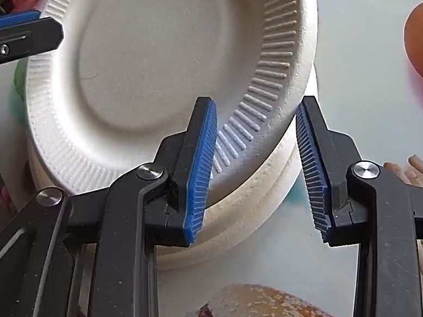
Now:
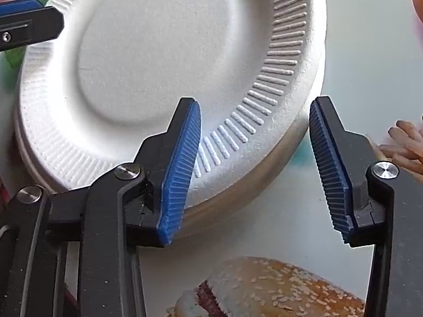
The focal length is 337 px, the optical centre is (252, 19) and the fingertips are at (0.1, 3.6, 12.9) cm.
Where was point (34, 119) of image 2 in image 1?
[43, 134]
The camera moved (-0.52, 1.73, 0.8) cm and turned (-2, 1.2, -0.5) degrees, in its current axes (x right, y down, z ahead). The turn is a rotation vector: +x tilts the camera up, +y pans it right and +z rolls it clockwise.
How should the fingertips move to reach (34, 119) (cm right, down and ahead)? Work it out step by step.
In image 1: (43, 134)
Lens distortion: too large to triangulate
Depth by eye ≈ 14.3 cm
Right of the camera ≈ -11.3 cm
Down from the camera ≈ 5.2 cm
From the fingertips = (right, down, depth) - fingertips = (-11.3, 5.2, 14.3) - (0.1, 3.6, 12.9) = (-11.4, 1.6, 1.4) cm
Between the fingers? no
